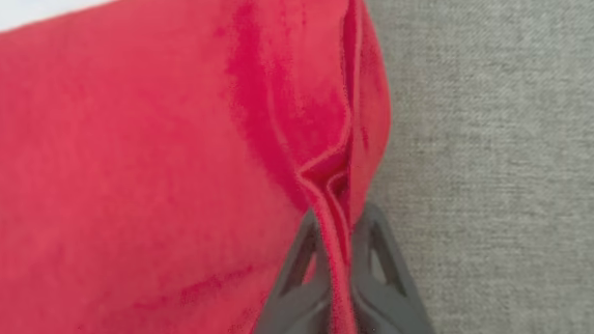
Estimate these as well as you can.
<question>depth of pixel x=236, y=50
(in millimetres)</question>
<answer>~129 millimetres</answer>
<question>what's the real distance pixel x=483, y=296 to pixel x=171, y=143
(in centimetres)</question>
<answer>~7.9 centimetres</answer>
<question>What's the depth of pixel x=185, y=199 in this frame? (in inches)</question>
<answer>~4.7 inches</answer>
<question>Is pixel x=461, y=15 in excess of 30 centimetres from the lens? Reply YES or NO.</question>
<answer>NO</answer>
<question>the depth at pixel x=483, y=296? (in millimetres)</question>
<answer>~105 millimetres</answer>
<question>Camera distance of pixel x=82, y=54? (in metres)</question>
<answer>~0.134 metres</answer>
